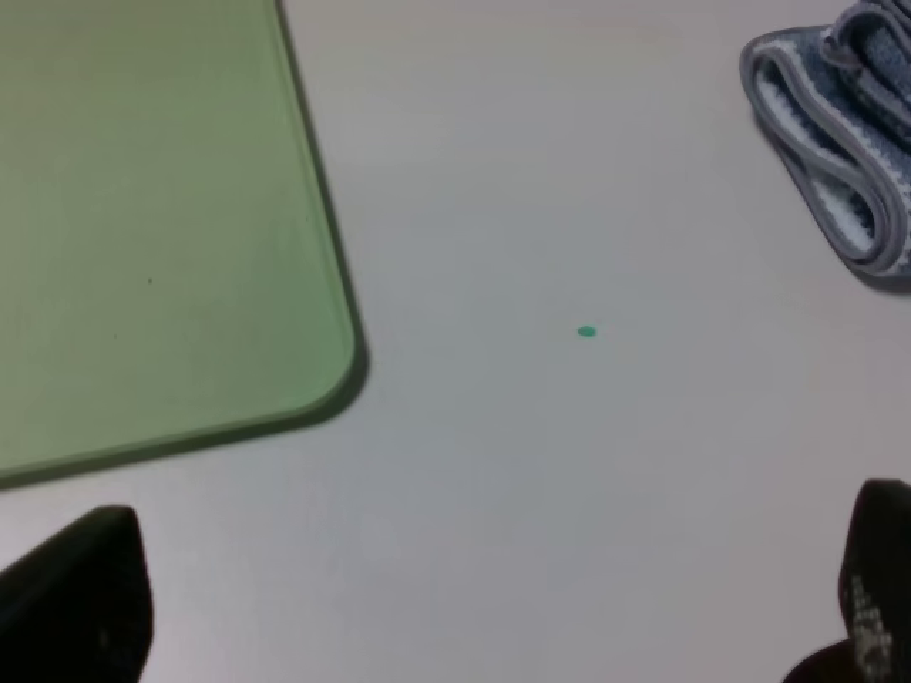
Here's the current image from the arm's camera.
1. How far must I push the gripper forward so the fingertips line up with the tray at pixel (144, 214)? I need it in inches. Reply in plain English.
Approx. 12.1 in.
2. How far is the tray at pixel (144, 214) displaced sideways from the gripper fingers? I need it in inches. Reply in plain English.
Looks like 6.1 in left.
3. My hand camera: how far up or down to the towel at pixel (840, 128) from my aim? I need it in inches. Reply in plain English.
Jog 0.3 in up.
4. Which way is the towel at pixel (840, 128), left or right of the gripper jaws? Reply in plain English.
Right, as far as I can tell.
